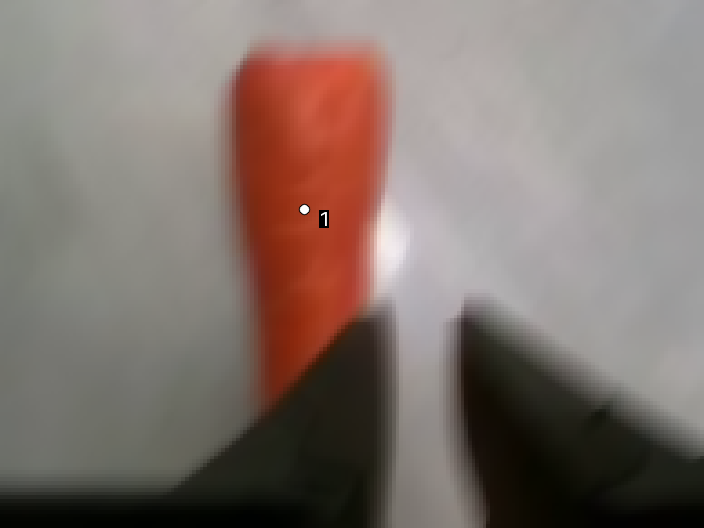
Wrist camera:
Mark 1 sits 16.2 centimeters from the camera.
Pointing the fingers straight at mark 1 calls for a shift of 2.2 centimeters left and 0.3 centimeters up.
